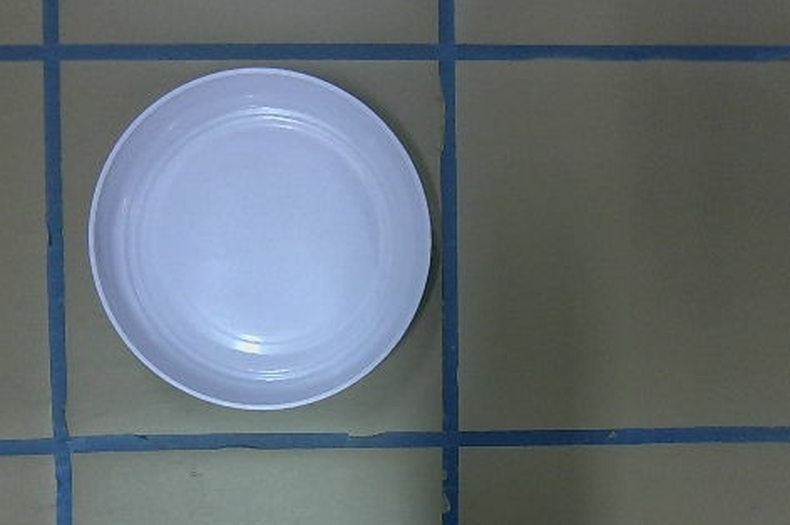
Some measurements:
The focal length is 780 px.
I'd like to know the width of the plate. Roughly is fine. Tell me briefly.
The plate: about 20cm.
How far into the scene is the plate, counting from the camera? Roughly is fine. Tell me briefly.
48cm, roughly.
